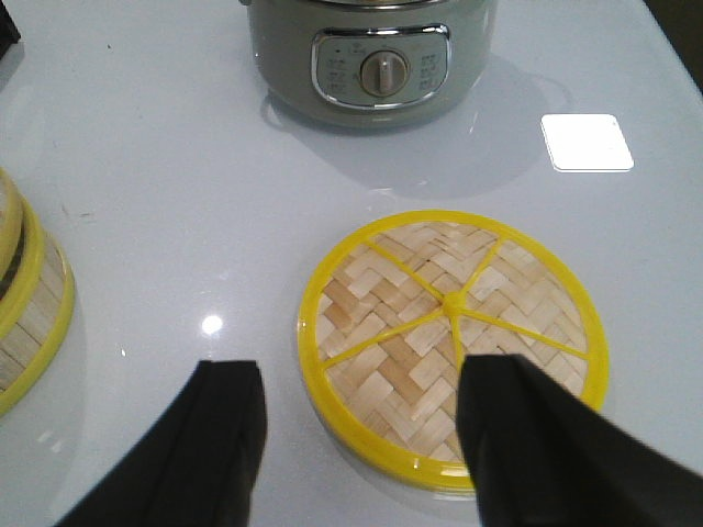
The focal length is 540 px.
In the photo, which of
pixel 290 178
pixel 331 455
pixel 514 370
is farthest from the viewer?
pixel 290 178

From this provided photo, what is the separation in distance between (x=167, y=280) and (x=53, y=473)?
15.5 cm

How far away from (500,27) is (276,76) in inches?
12.13

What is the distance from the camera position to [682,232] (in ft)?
1.535

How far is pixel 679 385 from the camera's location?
0.384 metres

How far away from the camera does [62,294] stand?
0.409 meters

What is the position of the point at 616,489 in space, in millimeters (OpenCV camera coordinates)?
(33, 29, 67)

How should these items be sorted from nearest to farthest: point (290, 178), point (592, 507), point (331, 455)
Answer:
point (592, 507) → point (331, 455) → point (290, 178)

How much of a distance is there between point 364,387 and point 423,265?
10.3 centimetres

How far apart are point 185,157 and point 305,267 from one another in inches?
7.12

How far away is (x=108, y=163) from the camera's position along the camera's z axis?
0.523 metres

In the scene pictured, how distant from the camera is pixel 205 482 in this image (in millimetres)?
75

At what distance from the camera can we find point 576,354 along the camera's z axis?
374 mm

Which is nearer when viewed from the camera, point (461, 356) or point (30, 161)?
point (461, 356)

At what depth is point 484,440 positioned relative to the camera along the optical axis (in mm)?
91

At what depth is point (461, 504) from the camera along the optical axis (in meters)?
0.337

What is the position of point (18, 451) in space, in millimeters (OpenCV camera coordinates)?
(-217, 132, 359)

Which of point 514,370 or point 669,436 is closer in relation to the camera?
point 514,370

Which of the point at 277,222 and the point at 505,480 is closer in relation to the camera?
the point at 505,480

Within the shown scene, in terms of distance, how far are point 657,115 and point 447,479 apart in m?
0.442

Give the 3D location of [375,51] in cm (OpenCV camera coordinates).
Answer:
(2.2, -16.5, 44.9)

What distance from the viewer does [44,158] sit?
0.527 m

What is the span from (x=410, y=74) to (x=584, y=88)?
236 millimetres
